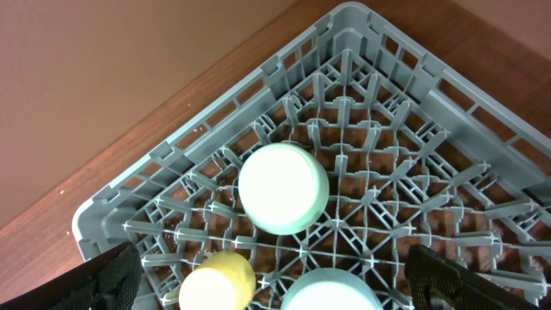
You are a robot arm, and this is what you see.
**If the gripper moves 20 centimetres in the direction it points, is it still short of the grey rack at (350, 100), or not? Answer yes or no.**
yes

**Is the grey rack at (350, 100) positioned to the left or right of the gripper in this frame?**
right

